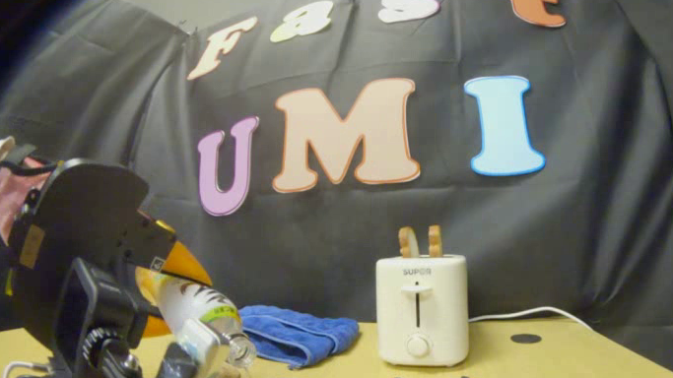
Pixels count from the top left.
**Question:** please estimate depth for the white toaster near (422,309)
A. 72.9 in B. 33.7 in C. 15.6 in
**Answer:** C

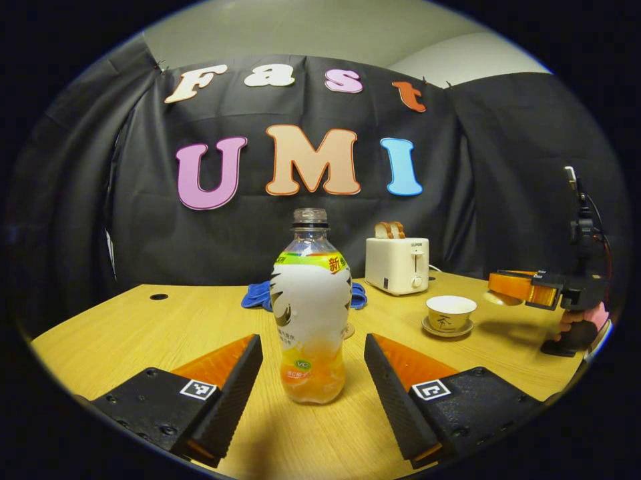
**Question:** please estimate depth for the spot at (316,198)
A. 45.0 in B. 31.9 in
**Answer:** B

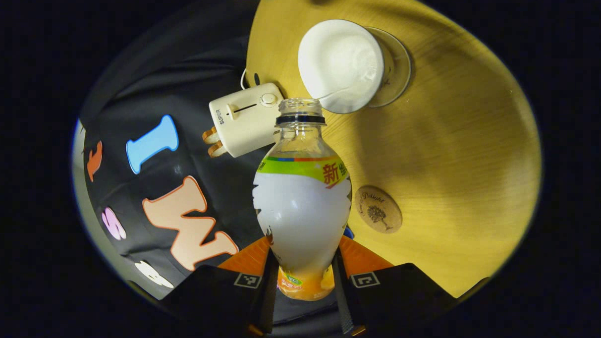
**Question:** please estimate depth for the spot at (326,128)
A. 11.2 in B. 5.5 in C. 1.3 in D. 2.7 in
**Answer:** A

